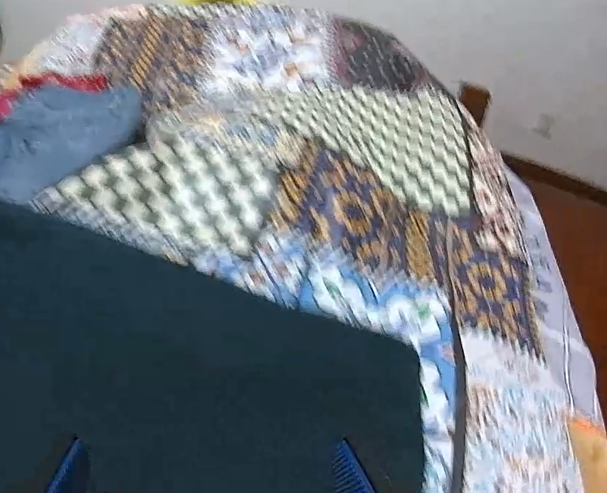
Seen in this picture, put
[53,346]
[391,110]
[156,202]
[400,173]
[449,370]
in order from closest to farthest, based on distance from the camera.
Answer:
[53,346], [449,370], [156,202], [400,173], [391,110]

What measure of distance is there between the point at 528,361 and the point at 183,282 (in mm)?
286

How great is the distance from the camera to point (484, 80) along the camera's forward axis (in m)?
1.497

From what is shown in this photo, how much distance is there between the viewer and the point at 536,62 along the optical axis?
1413 mm

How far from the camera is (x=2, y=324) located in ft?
0.609

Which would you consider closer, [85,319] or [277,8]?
[85,319]

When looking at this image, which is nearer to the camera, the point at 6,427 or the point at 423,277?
the point at 6,427

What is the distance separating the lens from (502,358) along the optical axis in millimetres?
318

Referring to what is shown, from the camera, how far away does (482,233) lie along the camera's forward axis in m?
0.448

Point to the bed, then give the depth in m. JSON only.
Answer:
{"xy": [363, 208], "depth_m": 0.406}

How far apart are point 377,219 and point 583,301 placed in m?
1.170

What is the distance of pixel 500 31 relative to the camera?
1356 mm

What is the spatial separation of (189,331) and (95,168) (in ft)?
0.678

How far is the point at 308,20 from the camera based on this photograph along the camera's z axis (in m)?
0.706

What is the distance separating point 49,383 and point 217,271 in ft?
0.543

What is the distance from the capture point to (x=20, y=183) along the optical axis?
40.4 centimetres

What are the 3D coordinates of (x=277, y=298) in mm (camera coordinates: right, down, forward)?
(-19, 38, 324)

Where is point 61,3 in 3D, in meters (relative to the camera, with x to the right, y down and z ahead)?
(-0.810, -0.972, 1.291)
